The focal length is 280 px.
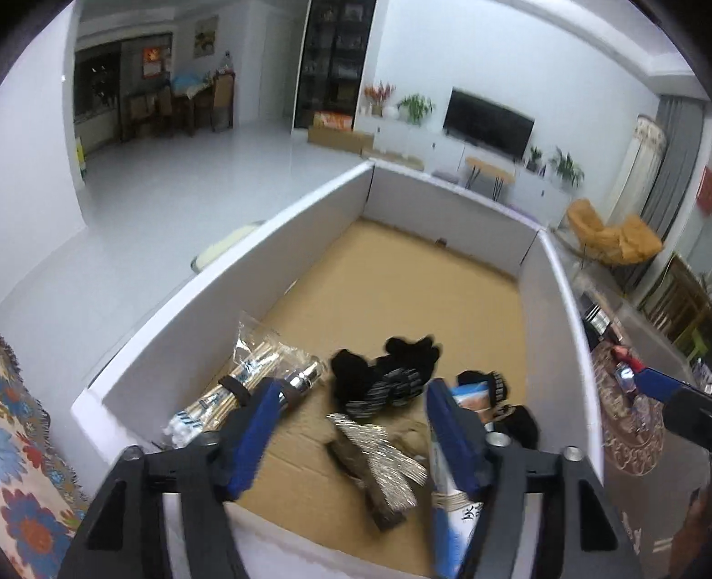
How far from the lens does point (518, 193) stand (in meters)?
2.72

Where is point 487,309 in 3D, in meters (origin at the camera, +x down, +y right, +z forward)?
(0.028, 0.195, 0.385)

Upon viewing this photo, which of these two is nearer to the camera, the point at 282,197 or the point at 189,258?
the point at 189,258

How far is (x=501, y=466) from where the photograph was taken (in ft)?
0.19

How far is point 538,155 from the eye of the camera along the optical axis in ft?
8.10

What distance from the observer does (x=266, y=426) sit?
9.0 cm

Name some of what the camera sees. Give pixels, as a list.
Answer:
- white-walled box (230,287)

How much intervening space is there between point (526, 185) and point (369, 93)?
2.16 m

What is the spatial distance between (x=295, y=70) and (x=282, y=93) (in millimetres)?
431

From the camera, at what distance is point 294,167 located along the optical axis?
2.54 meters

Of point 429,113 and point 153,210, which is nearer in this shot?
point 153,210

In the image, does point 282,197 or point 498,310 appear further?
point 282,197

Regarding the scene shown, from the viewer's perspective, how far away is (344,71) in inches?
109.63

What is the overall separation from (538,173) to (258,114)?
4.05 m

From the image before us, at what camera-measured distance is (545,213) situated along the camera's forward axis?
2688 millimetres

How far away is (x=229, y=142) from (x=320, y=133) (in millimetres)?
1193

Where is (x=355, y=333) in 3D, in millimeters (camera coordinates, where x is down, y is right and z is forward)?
(49, 0, 317)

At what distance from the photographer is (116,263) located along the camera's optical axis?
49.85 inches
